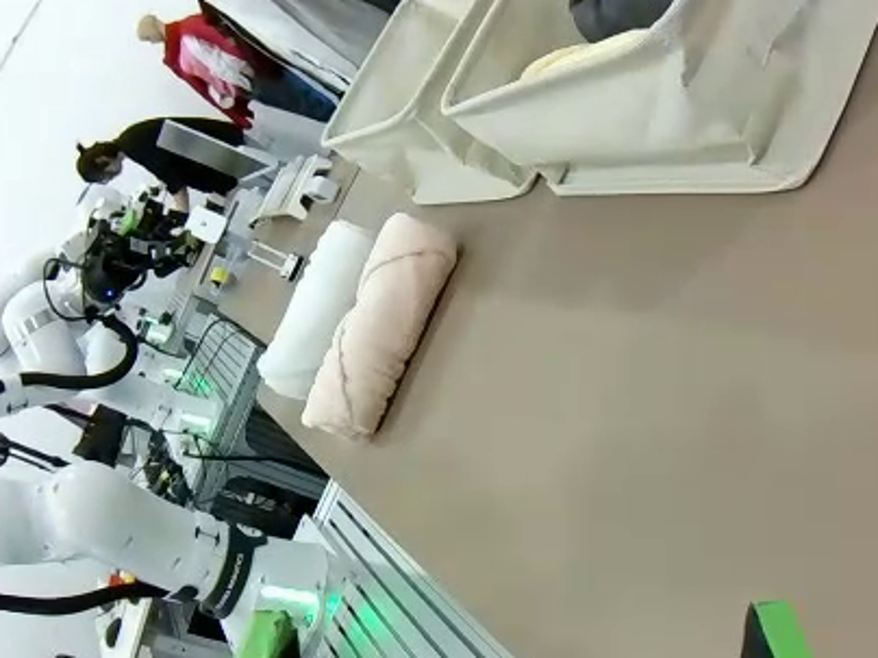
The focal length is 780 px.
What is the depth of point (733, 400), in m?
0.397
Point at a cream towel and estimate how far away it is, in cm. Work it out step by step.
Pixel: (411, 261)
Edge pixels: (332, 430), (427, 227)
Span in pixels = √((427 − 332)² + (430 − 227)²) = 224 px
Real span ≈ 20.6 cm
Distance = focal length × real span ÷ span in pixels = 780 × 20.6 ÷ 224 = 71.7 cm
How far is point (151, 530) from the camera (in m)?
0.904
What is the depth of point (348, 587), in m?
1.017
